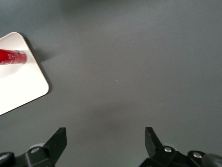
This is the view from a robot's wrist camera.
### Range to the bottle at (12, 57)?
Approximately 46.2 centimetres.

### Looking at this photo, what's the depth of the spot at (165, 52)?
Approximately 50.3 centimetres.

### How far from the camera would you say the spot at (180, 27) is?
Approximately 48.4 centimetres.

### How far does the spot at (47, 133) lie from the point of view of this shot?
Approximately 59.5 centimetres.

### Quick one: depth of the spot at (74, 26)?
Approximately 50.3 centimetres.

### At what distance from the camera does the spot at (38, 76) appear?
Approximately 54.5 centimetres.

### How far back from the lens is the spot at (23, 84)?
Approximately 55.6 centimetres.

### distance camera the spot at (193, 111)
Approximately 54.0 centimetres.

